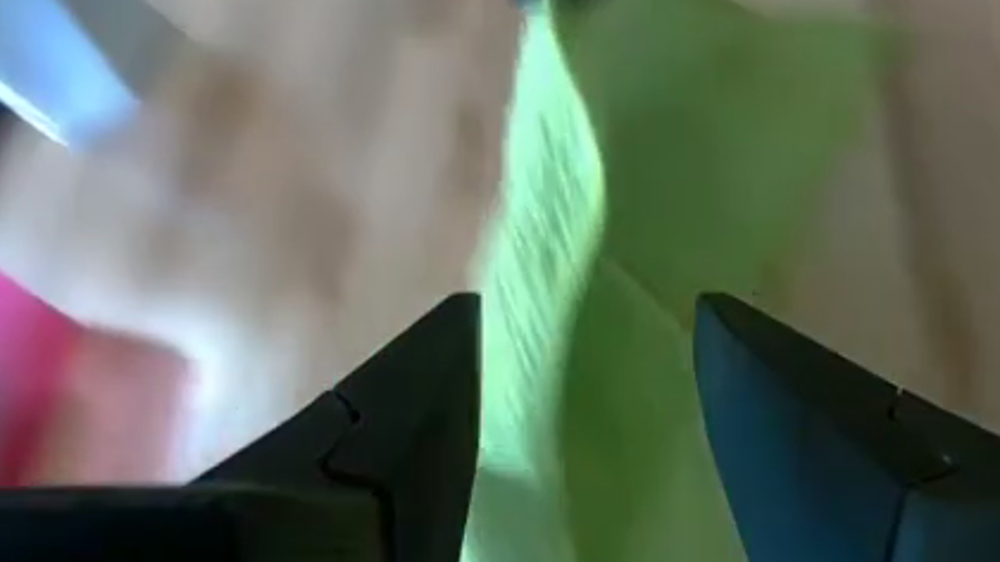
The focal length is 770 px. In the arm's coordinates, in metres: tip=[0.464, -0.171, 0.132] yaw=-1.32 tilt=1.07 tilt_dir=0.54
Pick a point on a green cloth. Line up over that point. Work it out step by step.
Green cloth: at (610, 489)
Spot straight below the gripper: (804, 540)
Error right in the image: about -0.048 m
Error up in the image: about 0.017 m
Image right, in the arm's axes = (cos(yaw), sin(yaw)) = (cos(-1.32), sin(-1.32)) = (0.248, -0.969)
Image up, in the arm's axes = (-sin(yaw), cos(yaw)) = (0.969, 0.248)
Move = error right * image right + error up * image up = -0.048 * (0.248, -0.969) + 0.017 * (0.969, 0.248) = (0.005, 0.051) m
New position = tip + move = (0.464, -0.171) + (0.005, 0.051) = (0.469, -0.120) m
Distance to move = sqrt(0.005^2 + 0.051^2) = 0.051 m
Lined up already (within 0.02 m)? 0.051 >= 0.02, so no
